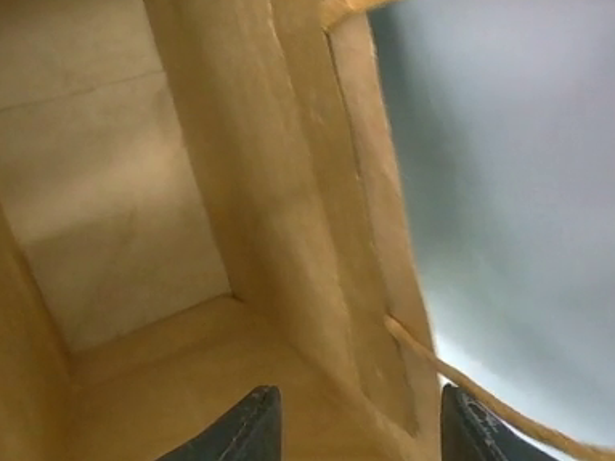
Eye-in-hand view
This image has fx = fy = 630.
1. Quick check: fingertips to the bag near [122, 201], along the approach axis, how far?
Roughly 208 millimeters ahead of the tips.
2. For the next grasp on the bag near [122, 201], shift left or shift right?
It's left for the bag near [122, 201].
